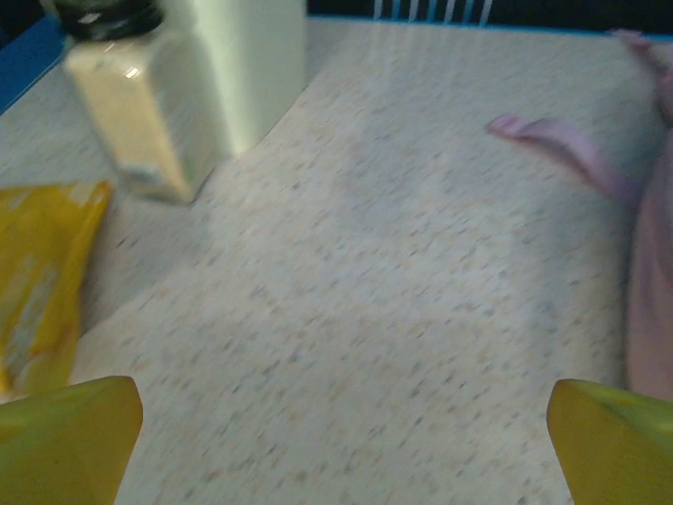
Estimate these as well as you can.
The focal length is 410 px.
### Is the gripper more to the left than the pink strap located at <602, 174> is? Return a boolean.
true

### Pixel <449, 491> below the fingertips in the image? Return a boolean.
True.

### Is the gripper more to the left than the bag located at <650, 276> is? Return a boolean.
true

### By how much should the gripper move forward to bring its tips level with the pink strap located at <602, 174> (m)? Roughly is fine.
That'd be 0.18 metres.

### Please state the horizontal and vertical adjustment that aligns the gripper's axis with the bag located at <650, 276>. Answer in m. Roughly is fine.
The gripper should go 0.15 metres right and 0.03 metres down.

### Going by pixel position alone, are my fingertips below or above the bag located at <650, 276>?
In the photo, the fingertips are below the bag located at <650, 276>.

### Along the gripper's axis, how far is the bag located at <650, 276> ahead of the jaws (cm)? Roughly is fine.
About 10 centimetres along the axis.

